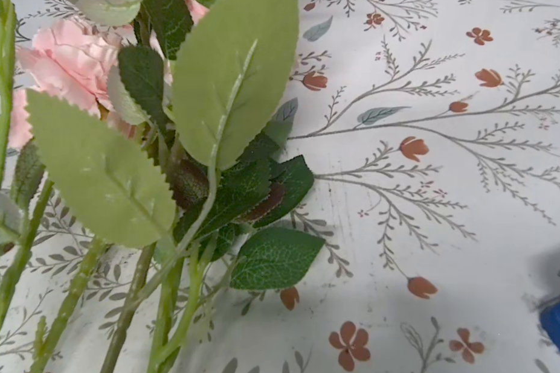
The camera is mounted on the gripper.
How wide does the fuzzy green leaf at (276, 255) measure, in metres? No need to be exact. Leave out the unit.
0.03

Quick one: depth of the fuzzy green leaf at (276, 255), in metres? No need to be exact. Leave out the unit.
0.17

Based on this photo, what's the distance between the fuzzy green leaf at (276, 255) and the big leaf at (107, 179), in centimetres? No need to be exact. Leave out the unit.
7

